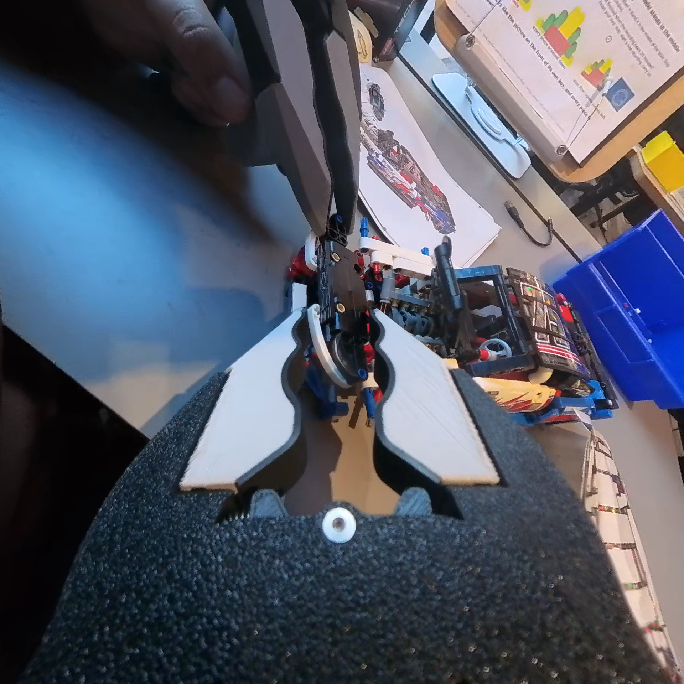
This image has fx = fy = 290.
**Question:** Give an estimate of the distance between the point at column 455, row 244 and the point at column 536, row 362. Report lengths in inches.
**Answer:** Best guess: 7.1 in.

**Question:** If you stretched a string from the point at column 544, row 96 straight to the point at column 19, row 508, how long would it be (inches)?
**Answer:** Looks like 24.8 in.

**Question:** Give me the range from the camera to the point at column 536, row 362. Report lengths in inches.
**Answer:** That's 7.0 in.

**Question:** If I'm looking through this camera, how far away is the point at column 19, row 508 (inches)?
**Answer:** I'd estimate 4.1 in.

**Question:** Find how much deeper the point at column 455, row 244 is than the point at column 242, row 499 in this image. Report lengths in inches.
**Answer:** 9.8 in farther.

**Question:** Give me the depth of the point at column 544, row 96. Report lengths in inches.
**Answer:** The point at column 544, row 96 sits about 15.4 in away.

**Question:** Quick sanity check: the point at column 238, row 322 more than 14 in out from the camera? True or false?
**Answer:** False.

